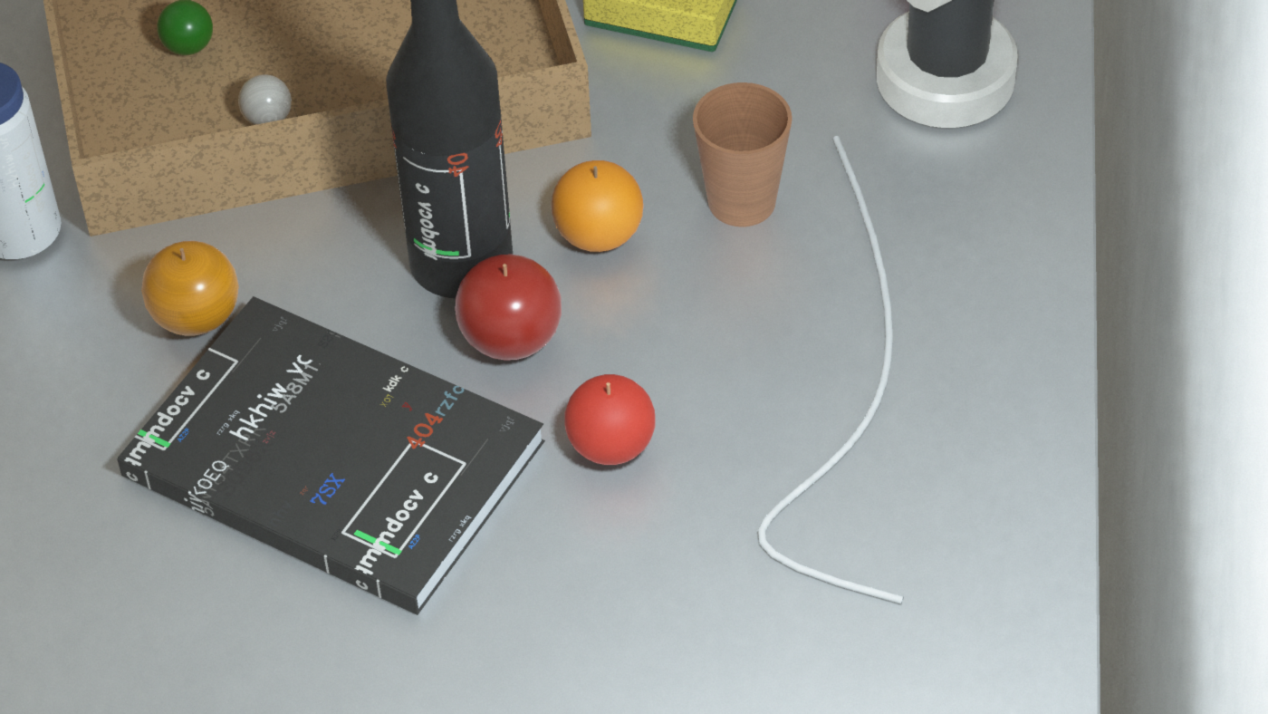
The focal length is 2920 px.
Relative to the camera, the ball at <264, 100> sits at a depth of 7ft.
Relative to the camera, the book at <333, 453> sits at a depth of 7ft.
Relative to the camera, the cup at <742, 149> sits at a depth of 7ft.
